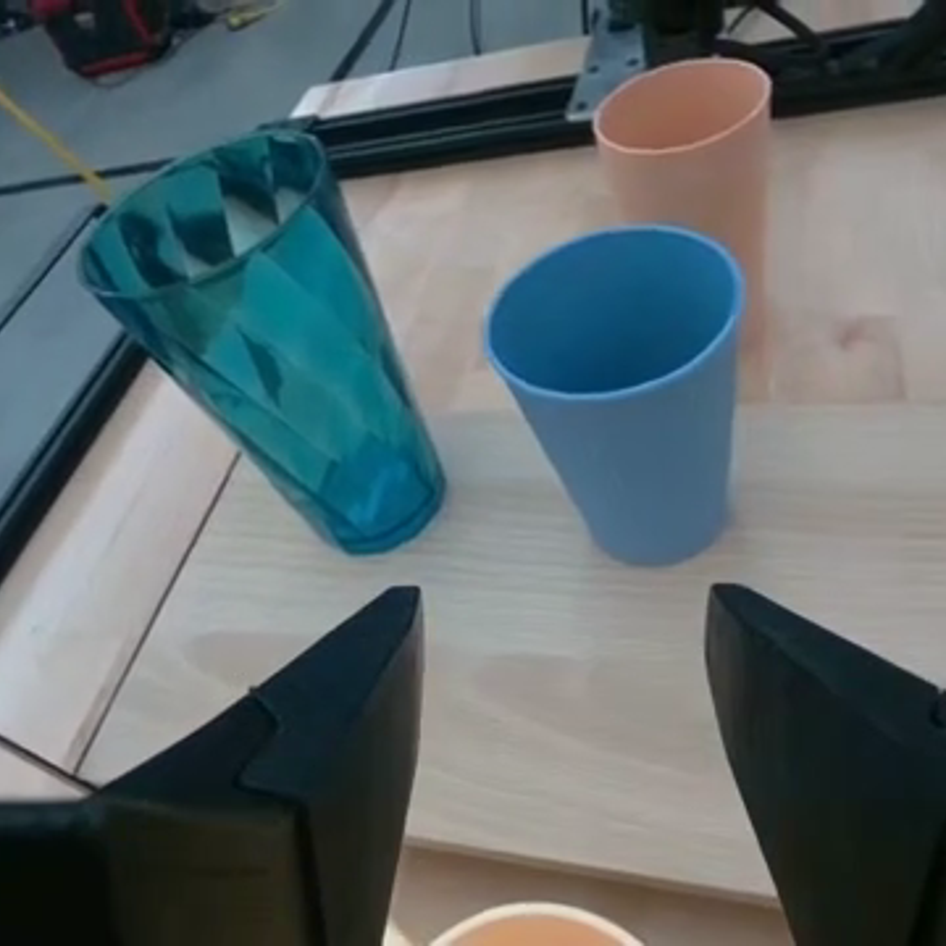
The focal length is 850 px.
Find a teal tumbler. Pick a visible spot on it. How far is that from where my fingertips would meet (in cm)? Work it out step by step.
Where the fingertips would meet: at (569, 631), depth ≈ 11.0 cm
Teal tumbler: at (224, 232), depth ≈ 31.8 cm
Forward = object depth − fingertip depth = 31.8 − 11.0 = 20.8 cm
Right of the fingertips ≈ -11.0 cm
Down from the fingertips ≈ -11.3 cm
Distance = √(forward² + right² + down²) = √(20.8² + (-11.0)² + (-11.3)²) = 26.1 cm
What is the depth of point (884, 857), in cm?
6.7
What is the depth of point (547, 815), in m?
0.276
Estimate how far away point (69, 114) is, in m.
3.618
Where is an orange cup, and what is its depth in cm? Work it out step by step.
Pixel: (684, 116)
Opposite edges: (619, 201), (766, 204)
Apparent size = √((766 − 619)² + (204 − 201)²) = 147 px
Actual size ≈ 6.7 cm
Distance = focal length × actual size / apparent size = 850 × 6.7 / 147 = 38.7 cm
